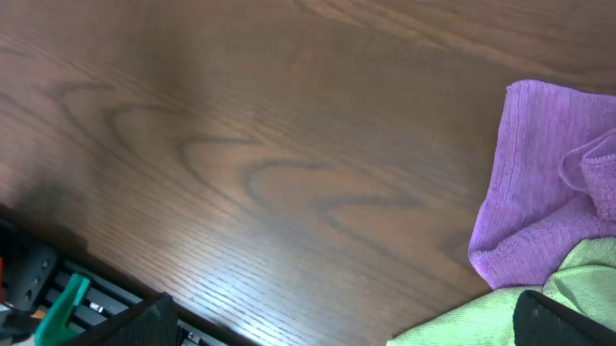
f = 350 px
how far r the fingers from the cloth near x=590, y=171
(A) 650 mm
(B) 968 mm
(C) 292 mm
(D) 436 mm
(C) 292 mm

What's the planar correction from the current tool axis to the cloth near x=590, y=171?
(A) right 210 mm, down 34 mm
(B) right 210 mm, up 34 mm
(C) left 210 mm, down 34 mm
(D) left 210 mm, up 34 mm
(A) right 210 mm, down 34 mm

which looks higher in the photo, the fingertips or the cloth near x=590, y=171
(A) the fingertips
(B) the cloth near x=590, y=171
(B) the cloth near x=590, y=171

